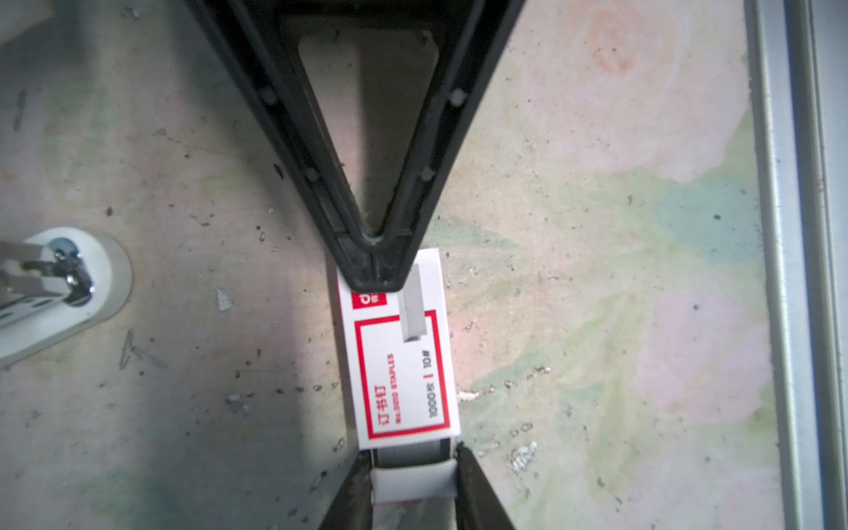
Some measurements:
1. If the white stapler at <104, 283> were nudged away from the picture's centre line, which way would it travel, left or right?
left
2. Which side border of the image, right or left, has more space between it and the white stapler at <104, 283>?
right
